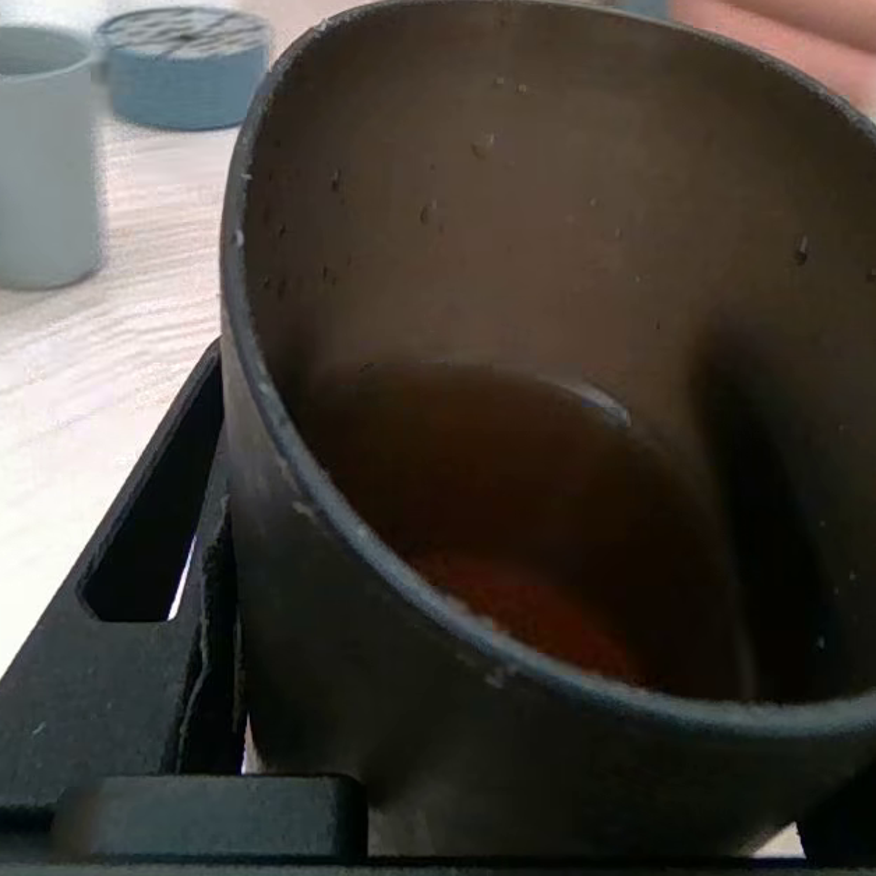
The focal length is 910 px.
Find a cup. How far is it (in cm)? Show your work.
Location: (28, 215)
Endpoints: (7, 25), (24, 290)
Span in the image = √((24 − 7)² + (290 − 25)²) = 266 px
Actual span ≈ 13.7 cm
Depth = focal length × actual span / span in the image = 910 × 13.7 / 266 = 46.9 cm
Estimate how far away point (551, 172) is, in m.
0.114
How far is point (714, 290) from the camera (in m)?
0.113
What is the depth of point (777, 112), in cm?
9.9
